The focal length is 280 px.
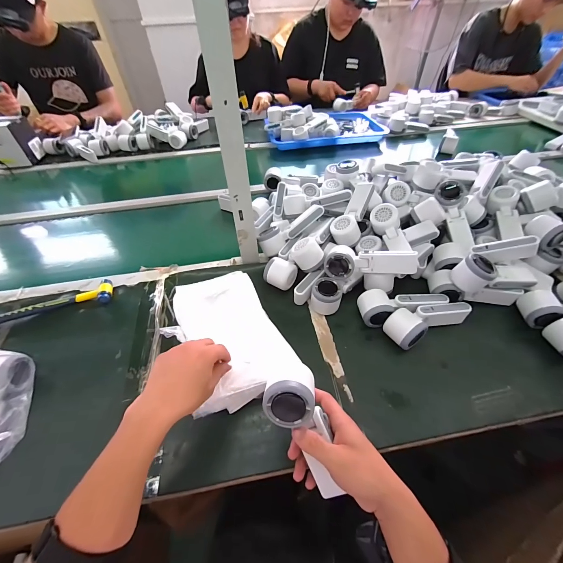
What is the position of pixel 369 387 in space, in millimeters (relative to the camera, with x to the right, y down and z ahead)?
(144, 175, 458)

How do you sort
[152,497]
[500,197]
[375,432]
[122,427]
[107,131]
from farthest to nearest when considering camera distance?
[107,131], [500,197], [375,432], [152,497], [122,427]

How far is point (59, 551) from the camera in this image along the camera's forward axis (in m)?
0.24

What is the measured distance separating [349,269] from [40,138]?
1353 mm

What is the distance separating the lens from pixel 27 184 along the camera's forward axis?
1.11 m

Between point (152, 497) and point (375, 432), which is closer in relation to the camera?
point (152, 497)

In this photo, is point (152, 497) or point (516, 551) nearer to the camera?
point (152, 497)

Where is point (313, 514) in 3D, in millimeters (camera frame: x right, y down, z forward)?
(56, 402, 478)

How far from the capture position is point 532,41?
1452mm

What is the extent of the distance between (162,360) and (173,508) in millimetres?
598

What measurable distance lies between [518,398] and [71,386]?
2.446 feet

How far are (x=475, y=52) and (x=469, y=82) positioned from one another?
145mm

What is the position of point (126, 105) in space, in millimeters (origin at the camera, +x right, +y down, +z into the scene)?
(-1218, -1387, 2186)

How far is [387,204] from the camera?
1.979ft

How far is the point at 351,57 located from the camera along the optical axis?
1539 mm

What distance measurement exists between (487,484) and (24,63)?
2563 millimetres

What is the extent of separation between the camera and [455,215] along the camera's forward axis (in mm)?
613

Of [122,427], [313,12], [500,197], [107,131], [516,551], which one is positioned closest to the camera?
[122,427]

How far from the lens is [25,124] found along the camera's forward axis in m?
1.05

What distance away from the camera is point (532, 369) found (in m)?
0.50

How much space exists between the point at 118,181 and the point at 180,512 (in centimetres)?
183.1

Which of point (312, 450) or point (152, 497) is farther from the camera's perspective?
point (152, 497)

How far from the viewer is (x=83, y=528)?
25.5cm
